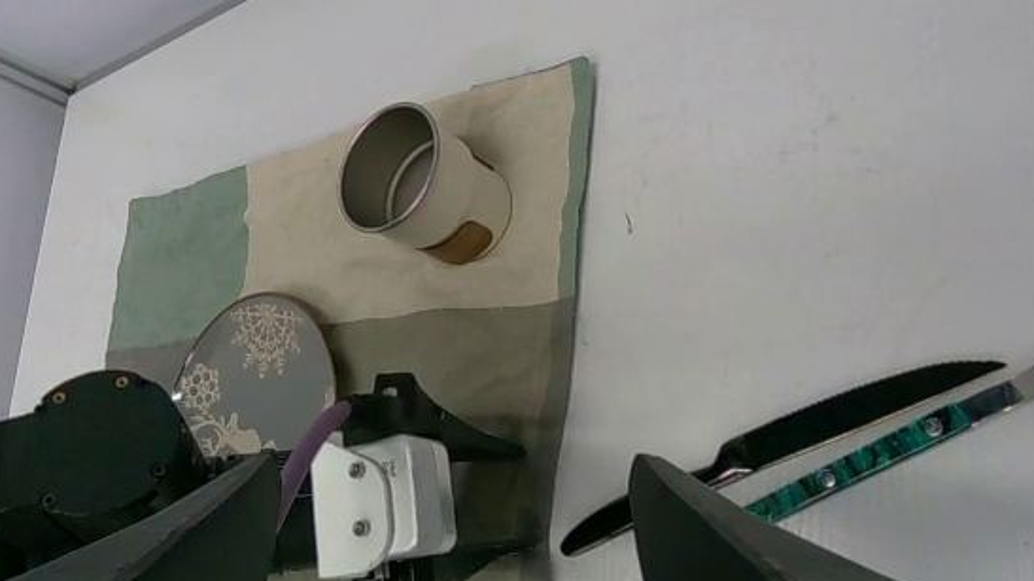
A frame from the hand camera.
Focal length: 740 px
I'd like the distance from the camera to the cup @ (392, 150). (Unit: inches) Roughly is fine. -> 18 inches.
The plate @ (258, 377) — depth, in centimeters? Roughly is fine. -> Around 58 centimeters.
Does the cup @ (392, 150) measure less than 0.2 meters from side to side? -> yes
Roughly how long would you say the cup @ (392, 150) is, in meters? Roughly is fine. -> Approximately 0.11 meters.
